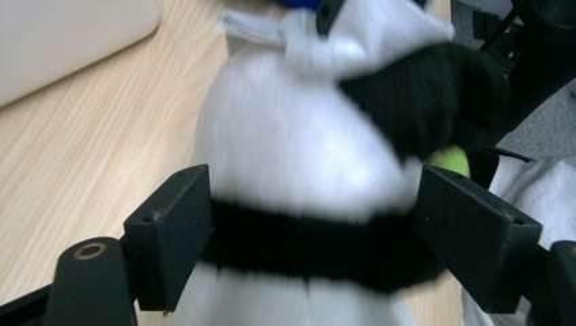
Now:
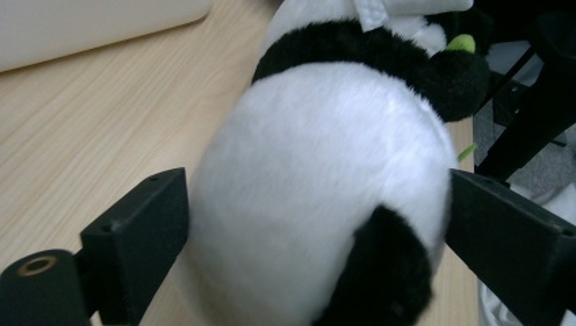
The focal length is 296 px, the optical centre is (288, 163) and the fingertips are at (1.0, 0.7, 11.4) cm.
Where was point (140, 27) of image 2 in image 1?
[86, 57]
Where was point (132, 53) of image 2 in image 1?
[83, 86]
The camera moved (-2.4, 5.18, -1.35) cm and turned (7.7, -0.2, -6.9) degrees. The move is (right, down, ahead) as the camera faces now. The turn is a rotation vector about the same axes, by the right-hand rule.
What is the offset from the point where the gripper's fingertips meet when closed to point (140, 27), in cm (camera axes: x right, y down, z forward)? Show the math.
Same point in image 1: (86, 57)
Lens distortion: small
Without the rotation = (86, 57) rotated by (-7.7, 0.2, 6.9) degrees = (107, 78)
Parallax in y = 78 - 27 = 51 px
Pixels from centre = 78 - 163 = -85 px
Depth = (focal length · move down - pixels from centre · move ahead) / parallax = (296 · 5.18 - (-85) · (-1.35)) / 51 = (1533.28 - 114.75) / 51 = 1418.53 / 51 = 27.8 cm
Right of the camera ≈ -14.0 cm
Down from the camera ≈ -12.9 cm
From the fingertips = (right, down, depth) - fingertips = (-14.0, -12.9, 27.8) - (1.0, 0.7, 11.4) = (-15.0, -13.6, 16.4) cm
Between the fingers? no
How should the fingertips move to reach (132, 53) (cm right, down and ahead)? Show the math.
Same point in image 1: (83, 86)
Lens distortion: small
Without the rotation = (83, 86) rotated by (-7.7, 0.2, 6.9) degrees = (99, 104)
Parallax in y = 104 - 53 = 51 px
Pixels from centre = 104 - 163 = -59 px
Depth = (focal length · move down - pixels from centre · move ahead) / parallax = (296 · 5.18 - (-59) · (-1.35)) / 51 = (1533.28 - 79.65) / 51 = 1453.63 / 51 = 28.5 cm
Right of the camera = (x - centre x) · depth / focal length = (132 - 288) · 28.5 / 296 = -15.0 cm
Down from the camera = (y - centre y) · depth / focal length = (53 - 163) · 28.5 / 296 = -10.6 cm
From the fingertips = (right, down, depth) - fingertips = (-15.0, -10.6, 28.5) - (1.0, 0.7, 11.4) = (-16.0, -11.3, 17.1) cm
Between the fingers? no
